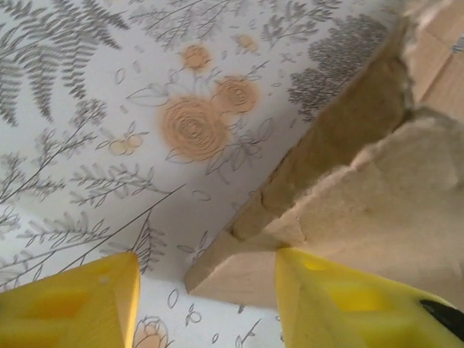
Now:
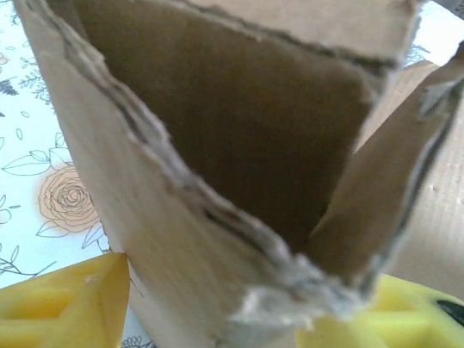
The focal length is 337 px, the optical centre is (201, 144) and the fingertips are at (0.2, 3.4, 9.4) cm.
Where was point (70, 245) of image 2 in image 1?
[195, 171]
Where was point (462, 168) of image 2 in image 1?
out of view
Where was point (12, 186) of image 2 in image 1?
[138, 114]
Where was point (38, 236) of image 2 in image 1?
[167, 161]
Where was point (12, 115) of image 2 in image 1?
[128, 49]
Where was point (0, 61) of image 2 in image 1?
out of view
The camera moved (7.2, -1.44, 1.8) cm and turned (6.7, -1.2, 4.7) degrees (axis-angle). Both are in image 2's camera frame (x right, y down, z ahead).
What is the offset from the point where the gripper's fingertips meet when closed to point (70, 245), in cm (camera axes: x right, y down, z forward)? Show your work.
Match in image 1: (195, 171)
Lens distortion: small
With the camera's turn undone = (195, 171) rotated by (-6.7, 1.2, -4.7) degrees = (206, 211)
Disparity in x = 206 − 70 = 136 px
Pixels from centre = 206 − 201 = 5 px
Depth = (focal length × move right − pixels from centre × move ahead) / disparity = (337 × 7.2 − 5 × 1.8) / 136 = (2426.4 − 9) / 136 = 2417.4 / 136 = 17.8 cm
Right of the camera = (x − centre x) × depth / focal length = (70 − 201) × 17.8 / 337 = -6.9 cm
Down from the camera = (y − centre y) × depth / focal length = (245 − 144) × 17.8 / 337 = 5.3 cm
Offset = (right, down, depth) − fingertips = (-6.9, 5.3, 17.8) − (0.2, 3.4, 9.4) = (-7.1, 1.9, 8.4) cm
Would the fingertips close on that exact spot? no
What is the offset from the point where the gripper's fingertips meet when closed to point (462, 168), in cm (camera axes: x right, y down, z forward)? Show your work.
Match in image 1: out of view, so can't triangulate
Depth by eye ≈ 25.9 cm
Right of the camera ≈ 20.4 cm
Down from the camera ≈ 1.9 cm
Offset = (right, down, depth) − fingertips = (20.4, 1.9, 25.9) − (0.2, 3.4, 9.4) = (20.2, -1.5, 16.5) cm
Would the fingertips close on that exact spot? no
